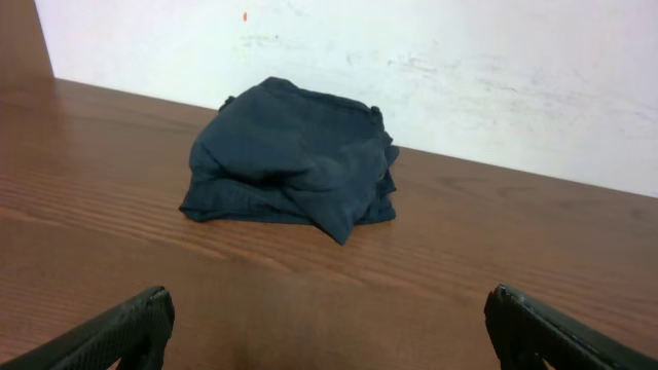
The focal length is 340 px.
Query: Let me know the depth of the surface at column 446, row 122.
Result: roughly 58.6 centimeters
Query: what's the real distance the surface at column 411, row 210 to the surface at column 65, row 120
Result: roughly 50.8 centimeters
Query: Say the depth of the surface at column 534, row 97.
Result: roughly 55.0 centimeters
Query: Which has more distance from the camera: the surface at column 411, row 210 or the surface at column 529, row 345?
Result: the surface at column 411, row 210
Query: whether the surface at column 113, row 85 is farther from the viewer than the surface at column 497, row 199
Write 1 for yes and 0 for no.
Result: 1
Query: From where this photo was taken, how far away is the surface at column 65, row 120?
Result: roughly 47.7 centimeters
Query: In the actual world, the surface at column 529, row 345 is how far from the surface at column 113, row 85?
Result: roughly 72.0 centimeters
